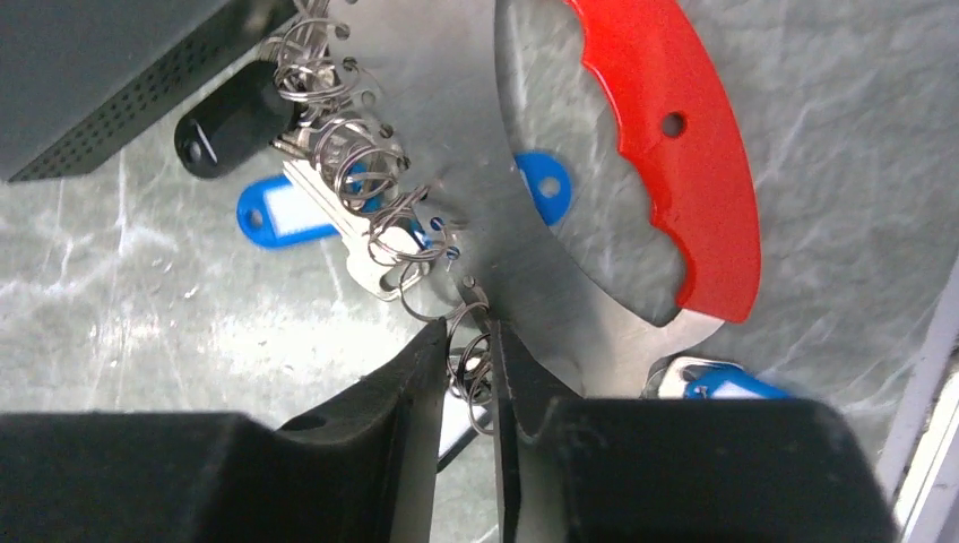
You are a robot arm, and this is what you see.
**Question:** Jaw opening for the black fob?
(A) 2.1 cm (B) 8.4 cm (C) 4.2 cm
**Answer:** A

